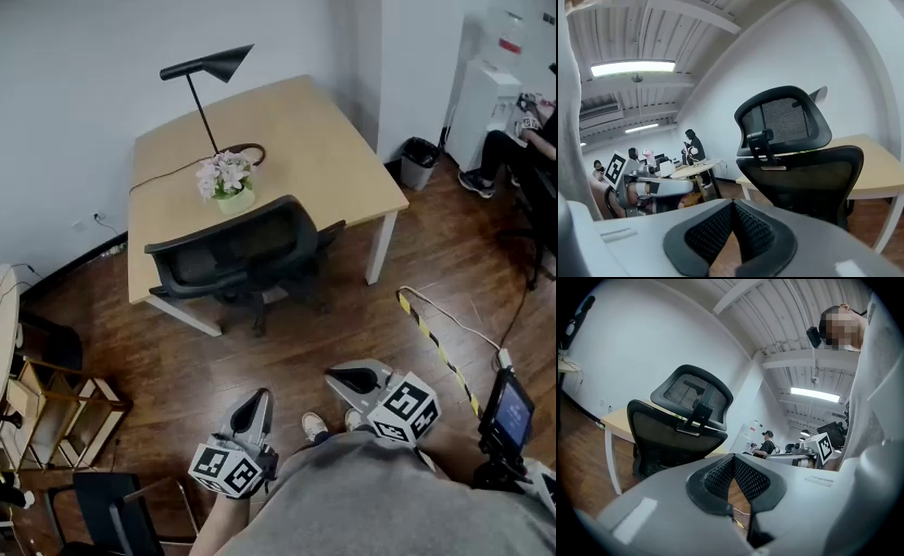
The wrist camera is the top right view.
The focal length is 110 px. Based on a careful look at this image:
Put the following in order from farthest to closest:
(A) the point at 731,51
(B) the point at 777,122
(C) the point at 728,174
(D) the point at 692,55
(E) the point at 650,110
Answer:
(E) the point at 650,110
(C) the point at 728,174
(D) the point at 692,55
(A) the point at 731,51
(B) the point at 777,122

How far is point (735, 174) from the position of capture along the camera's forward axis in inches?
92.24

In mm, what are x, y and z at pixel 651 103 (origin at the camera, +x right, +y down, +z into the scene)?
(-2574, -1153, 3061)

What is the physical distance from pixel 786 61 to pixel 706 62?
165.0 centimetres

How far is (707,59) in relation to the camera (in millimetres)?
1999

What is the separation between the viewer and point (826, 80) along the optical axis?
34.00 inches

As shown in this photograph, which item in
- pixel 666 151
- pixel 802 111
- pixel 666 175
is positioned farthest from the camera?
pixel 666 151

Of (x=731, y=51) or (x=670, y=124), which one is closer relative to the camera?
(x=731, y=51)

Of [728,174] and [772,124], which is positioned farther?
[728,174]

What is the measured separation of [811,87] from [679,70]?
8.589 ft

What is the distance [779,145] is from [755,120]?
0.349ft

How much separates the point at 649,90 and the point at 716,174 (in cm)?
292.9

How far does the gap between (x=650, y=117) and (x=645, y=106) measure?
97.9 centimetres

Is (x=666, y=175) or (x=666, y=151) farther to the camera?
(x=666, y=151)

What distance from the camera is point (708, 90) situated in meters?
2.354

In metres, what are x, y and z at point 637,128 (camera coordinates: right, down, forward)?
(-3.226, -0.371, 3.151)

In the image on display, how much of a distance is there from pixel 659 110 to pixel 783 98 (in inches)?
158.96

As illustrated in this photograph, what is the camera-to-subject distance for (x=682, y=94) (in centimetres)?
324.9

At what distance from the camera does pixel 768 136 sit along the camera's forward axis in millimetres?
290

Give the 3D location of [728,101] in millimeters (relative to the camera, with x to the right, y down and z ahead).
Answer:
(-57, -693, 2003)

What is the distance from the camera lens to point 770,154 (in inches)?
11.42

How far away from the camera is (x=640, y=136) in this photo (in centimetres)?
370.7

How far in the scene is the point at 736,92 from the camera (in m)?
1.806
